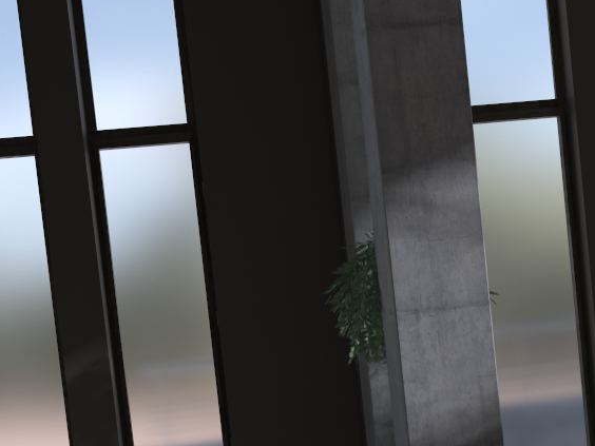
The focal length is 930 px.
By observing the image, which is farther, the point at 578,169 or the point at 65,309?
the point at 578,169

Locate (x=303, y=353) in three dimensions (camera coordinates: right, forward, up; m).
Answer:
(0.04, 6.30, -0.90)

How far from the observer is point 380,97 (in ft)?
15.7

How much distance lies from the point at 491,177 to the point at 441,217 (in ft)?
8.02

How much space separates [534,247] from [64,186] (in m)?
3.45

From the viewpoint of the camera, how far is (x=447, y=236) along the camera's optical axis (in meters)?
4.74

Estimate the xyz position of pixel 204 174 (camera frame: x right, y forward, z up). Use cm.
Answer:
(-63, 637, 32)

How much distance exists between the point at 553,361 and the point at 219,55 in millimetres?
3330

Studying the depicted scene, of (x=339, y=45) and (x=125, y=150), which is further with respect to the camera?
(x=125, y=150)

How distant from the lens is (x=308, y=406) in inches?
247

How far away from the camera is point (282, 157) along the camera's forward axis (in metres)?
6.42

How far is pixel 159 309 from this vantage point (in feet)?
21.5

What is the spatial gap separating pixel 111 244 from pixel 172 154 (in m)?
0.76

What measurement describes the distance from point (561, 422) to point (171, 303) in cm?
310

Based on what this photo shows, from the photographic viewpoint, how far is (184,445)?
6.49 metres

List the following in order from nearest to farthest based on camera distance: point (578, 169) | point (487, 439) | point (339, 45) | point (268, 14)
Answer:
point (487, 439) → point (339, 45) → point (268, 14) → point (578, 169)

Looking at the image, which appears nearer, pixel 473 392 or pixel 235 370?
pixel 473 392

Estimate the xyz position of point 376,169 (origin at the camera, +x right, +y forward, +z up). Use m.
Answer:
(0.41, 4.87, 0.27)

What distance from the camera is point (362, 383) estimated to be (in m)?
6.09

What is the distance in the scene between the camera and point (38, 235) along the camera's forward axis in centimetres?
655

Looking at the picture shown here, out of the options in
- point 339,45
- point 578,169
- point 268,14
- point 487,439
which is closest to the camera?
point 487,439

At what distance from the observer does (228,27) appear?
648 cm

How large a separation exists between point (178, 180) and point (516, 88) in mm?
2640
